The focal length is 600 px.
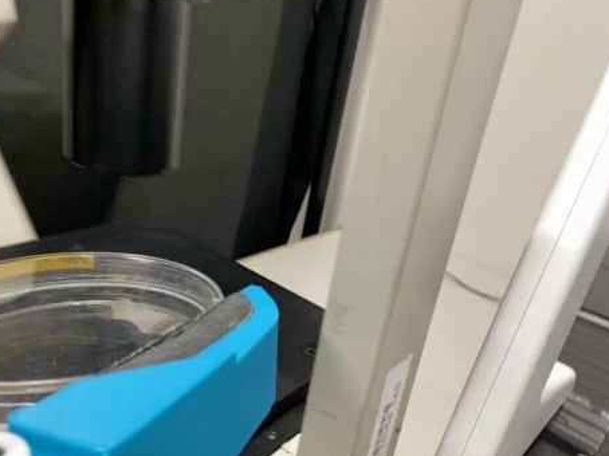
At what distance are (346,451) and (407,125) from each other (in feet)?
0.353

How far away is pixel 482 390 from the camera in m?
0.220

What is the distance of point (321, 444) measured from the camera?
203 millimetres

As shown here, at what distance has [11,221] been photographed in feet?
1.175

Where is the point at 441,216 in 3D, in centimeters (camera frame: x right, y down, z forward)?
(4.2, -0.4, 18.5)

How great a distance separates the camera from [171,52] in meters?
0.233

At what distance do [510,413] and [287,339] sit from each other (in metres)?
0.112

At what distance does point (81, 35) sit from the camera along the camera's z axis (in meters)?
0.223

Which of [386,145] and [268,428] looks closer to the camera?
[386,145]

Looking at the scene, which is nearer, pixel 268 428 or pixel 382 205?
pixel 382 205

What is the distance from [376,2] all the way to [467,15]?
785 millimetres

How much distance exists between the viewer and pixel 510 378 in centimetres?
21.6

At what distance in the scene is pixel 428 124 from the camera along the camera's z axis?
160mm

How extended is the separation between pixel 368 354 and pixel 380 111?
7.3cm

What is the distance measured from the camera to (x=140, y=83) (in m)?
0.230

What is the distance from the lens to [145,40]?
8.82 inches

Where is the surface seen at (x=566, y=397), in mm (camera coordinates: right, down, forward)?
(144, 93, 328)

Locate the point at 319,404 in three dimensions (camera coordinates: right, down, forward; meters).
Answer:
(0.005, 0.059, 0.200)

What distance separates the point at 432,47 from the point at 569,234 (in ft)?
0.305

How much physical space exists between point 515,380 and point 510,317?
0.074 ft
